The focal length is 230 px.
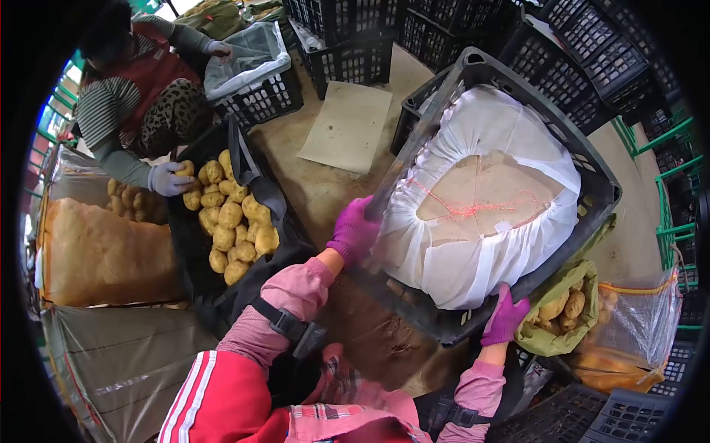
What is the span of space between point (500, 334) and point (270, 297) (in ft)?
1.25

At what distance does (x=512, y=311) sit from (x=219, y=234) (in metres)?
0.74

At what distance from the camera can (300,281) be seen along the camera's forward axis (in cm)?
31.9

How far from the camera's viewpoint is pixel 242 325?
0.28 metres

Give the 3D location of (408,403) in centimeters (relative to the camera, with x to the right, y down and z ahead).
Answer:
(9.8, 37.7, 41.2)

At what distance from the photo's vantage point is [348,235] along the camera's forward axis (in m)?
0.38

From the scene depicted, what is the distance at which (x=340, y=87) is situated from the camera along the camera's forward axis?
2.547 ft

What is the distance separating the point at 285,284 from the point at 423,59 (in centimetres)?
119.1

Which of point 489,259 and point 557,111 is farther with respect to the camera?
point 489,259

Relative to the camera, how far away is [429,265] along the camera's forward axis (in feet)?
1.38

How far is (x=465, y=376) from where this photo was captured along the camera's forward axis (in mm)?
331

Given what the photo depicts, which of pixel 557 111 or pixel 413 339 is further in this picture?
pixel 413 339

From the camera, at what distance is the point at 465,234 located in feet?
1.21

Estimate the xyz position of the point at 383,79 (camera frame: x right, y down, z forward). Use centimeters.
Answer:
(8.1, -70.1, 81.3)

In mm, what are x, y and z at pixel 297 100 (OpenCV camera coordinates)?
(-284, -577, 790)

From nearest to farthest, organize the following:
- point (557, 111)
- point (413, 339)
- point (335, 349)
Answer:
point (557, 111) < point (335, 349) < point (413, 339)

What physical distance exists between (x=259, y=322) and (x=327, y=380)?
0.27 meters

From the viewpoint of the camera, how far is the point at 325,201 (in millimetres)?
777

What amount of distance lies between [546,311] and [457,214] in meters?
0.35

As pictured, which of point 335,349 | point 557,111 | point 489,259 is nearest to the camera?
point 557,111

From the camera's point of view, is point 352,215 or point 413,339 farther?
point 413,339

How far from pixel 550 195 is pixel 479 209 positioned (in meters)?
0.14

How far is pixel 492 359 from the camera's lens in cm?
31.2
